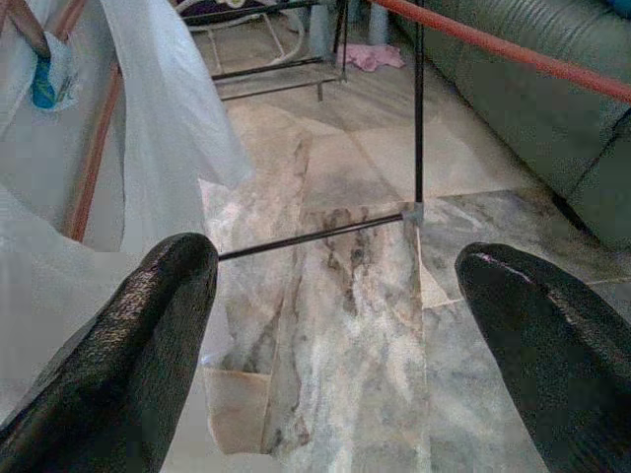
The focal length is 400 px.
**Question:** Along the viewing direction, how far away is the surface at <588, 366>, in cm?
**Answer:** 6.2 centimetres.

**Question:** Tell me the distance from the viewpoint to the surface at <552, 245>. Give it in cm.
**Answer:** 93.5 centimetres.

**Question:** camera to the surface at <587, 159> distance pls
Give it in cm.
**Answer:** 85.1 centimetres.

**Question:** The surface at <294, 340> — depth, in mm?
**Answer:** 823 millimetres.

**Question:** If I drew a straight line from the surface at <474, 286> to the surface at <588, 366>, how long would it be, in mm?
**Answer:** 34 millimetres.

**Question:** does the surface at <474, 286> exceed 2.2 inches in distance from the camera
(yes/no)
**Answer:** Yes.

